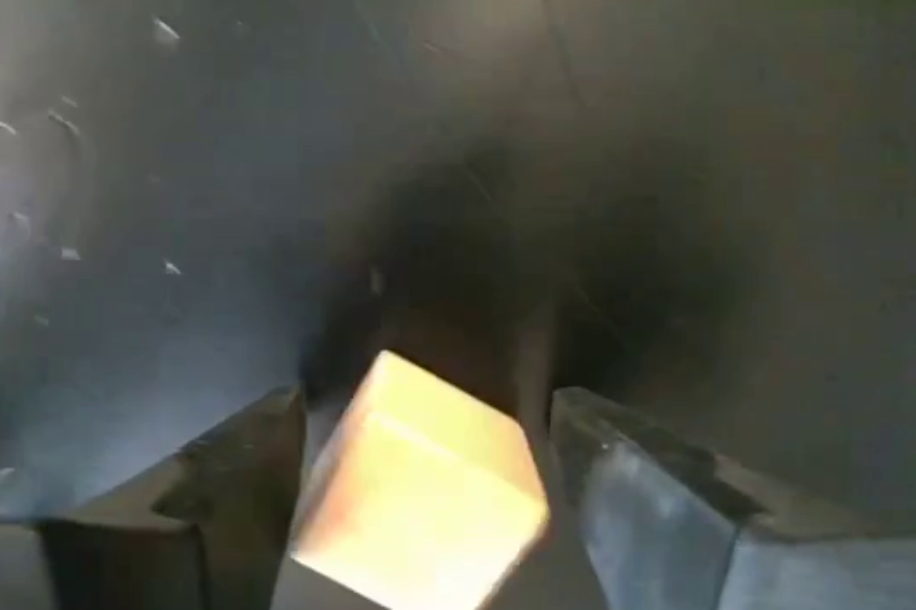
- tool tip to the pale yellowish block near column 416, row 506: 3.0 cm.
